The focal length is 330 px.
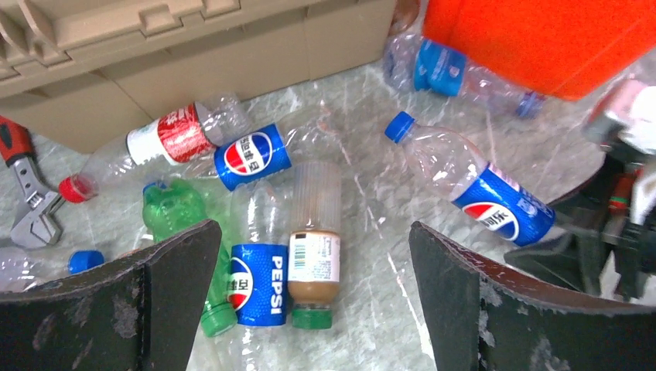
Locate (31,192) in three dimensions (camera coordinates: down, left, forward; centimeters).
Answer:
(0.6, 35.3, 39.4)

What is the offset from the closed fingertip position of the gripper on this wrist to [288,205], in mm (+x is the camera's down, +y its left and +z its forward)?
(2, 36, 217)

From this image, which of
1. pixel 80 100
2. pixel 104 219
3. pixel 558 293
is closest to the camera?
pixel 558 293

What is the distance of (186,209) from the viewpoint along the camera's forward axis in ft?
1.099

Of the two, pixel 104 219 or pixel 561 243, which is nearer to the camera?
pixel 561 243

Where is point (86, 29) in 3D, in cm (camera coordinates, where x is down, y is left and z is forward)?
(-11.9, 18.2, 24.9)

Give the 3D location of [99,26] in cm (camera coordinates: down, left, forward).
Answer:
(-12.2, 17.2, 25.0)

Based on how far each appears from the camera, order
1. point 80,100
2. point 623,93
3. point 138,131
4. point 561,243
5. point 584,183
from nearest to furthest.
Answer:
point 623,93
point 561,243
point 584,183
point 80,100
point 138,131

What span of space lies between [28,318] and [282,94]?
416mm

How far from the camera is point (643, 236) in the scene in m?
0.206

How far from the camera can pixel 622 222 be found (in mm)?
212

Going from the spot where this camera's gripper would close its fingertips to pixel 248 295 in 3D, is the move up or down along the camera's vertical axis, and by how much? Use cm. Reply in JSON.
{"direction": "down", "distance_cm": 8.4}

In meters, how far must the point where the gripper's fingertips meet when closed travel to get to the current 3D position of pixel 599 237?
0.193

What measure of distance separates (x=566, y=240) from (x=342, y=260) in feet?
0.696

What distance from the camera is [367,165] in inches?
16.12

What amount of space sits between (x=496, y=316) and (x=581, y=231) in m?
0.191

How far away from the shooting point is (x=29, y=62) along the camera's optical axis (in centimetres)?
25.0

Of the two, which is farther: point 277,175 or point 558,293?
point 277,175

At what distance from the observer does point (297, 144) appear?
36.4 centimetres

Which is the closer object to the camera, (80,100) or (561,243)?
(561,243)

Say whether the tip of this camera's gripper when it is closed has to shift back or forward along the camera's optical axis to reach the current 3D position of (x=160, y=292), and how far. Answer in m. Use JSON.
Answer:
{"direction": "back", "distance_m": 0.052}

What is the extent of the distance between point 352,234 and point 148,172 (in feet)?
0.775

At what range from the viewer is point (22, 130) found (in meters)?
0.421

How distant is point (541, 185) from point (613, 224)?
0.198 m

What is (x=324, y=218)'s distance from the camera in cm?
35.0

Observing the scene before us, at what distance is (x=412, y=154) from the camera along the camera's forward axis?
32.6cm

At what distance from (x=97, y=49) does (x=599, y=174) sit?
409 mm
